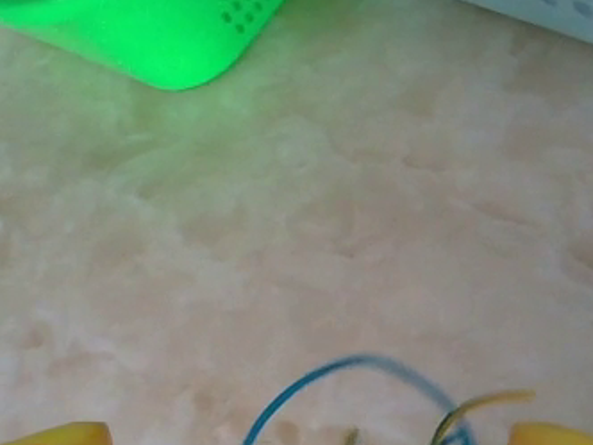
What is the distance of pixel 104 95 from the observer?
38.0 cm

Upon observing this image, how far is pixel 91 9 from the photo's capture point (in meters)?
0.26

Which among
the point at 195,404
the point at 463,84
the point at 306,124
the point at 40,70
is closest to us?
the point at 195,404

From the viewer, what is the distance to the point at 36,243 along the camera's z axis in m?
0.34

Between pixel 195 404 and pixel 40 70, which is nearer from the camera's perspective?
pixel 195 404

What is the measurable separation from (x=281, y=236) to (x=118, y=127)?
127 mm

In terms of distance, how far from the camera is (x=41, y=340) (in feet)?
1.01

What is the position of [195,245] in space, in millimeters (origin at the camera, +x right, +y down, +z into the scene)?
(-43, 10, 299)

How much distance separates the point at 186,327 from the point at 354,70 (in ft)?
0.44

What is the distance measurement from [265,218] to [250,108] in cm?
6.5

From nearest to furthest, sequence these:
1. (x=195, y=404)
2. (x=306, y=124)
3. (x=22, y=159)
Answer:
(x=195, y=404) → (x=306, y=124) → (x=22, y=159)

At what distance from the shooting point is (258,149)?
313 millimetres

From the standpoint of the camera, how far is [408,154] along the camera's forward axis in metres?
0.28

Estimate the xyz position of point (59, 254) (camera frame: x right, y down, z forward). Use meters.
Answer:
(-0.110, 0.015, 0.330)

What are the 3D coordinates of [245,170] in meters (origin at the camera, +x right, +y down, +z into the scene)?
(-0.022, -0.023, 0.310)

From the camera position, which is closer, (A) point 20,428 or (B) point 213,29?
(A) point 20,428

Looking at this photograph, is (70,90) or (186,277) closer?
(186,277)

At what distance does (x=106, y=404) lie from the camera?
0.907 ft

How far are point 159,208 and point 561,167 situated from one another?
172 millimetres

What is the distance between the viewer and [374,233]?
0.27m

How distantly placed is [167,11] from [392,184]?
0.12 metres

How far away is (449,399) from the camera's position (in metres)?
0.23

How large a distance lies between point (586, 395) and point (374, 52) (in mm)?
174
